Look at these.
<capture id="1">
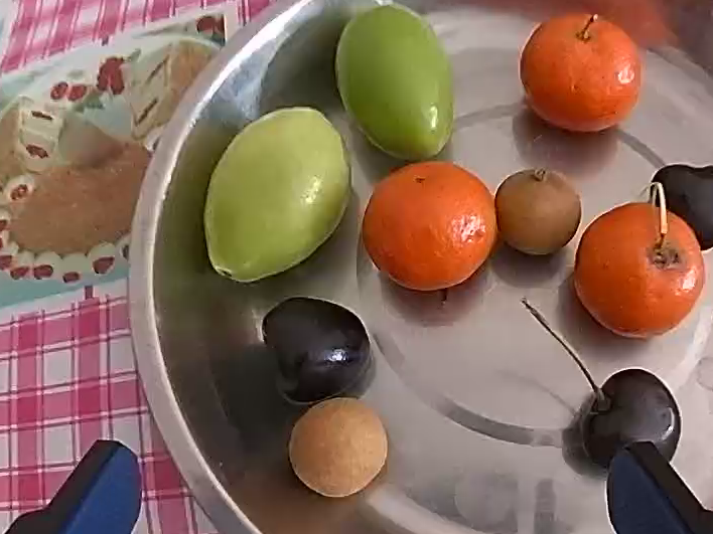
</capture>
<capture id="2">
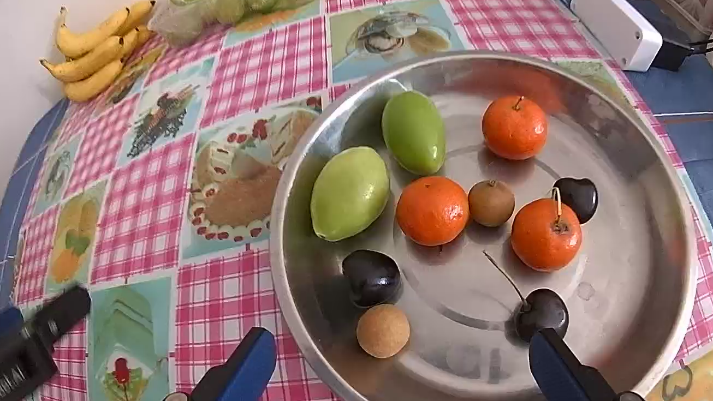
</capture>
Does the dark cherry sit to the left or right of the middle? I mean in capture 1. Right
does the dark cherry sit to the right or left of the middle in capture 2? Right
